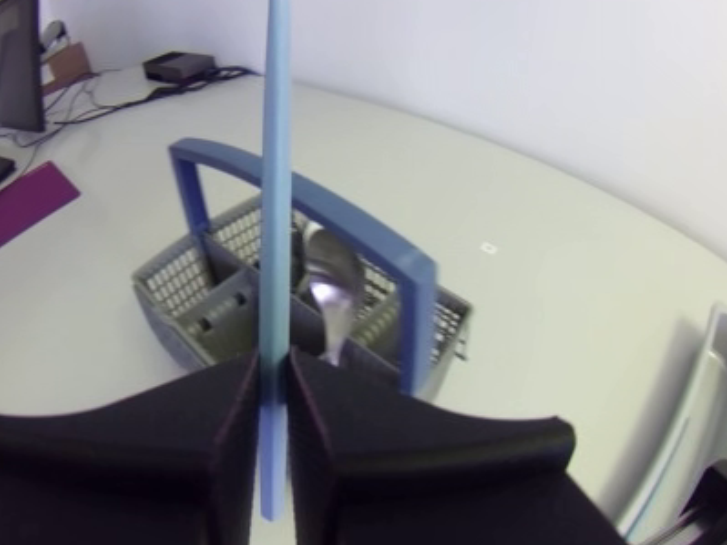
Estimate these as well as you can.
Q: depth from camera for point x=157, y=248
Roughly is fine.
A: 49 cm
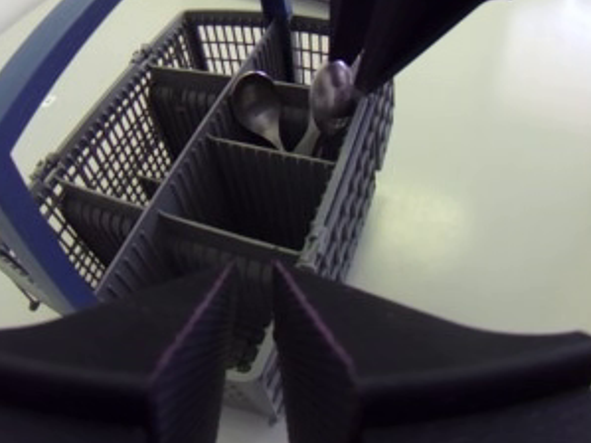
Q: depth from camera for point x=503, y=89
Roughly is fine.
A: 39 cm
